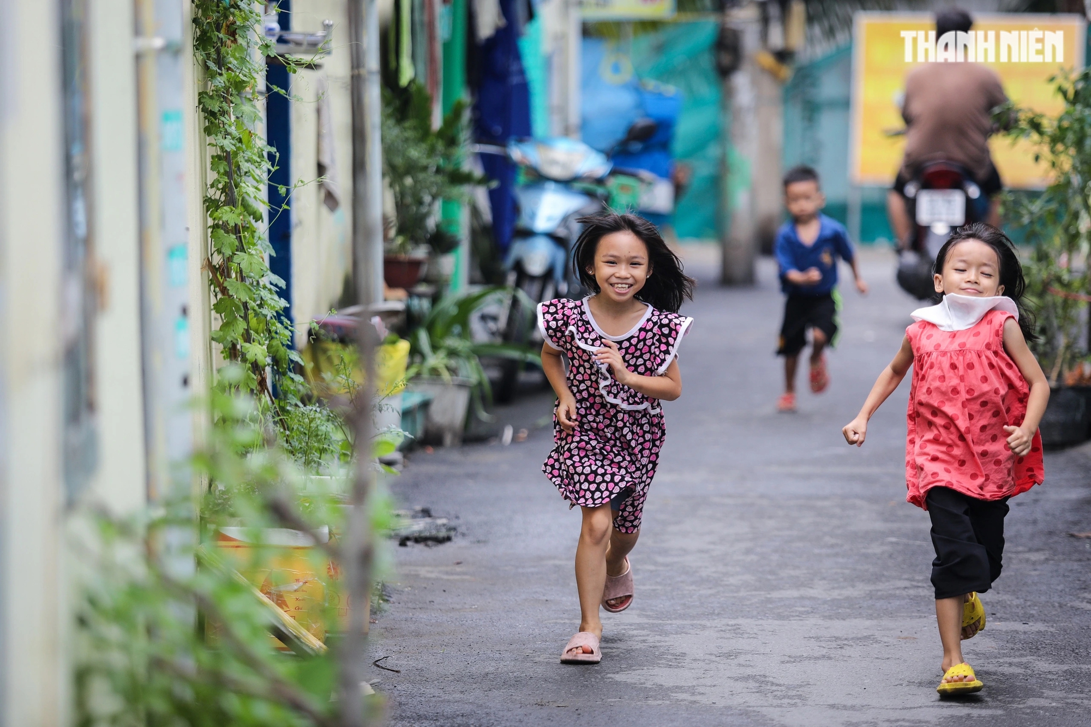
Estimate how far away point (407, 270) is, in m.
14.648
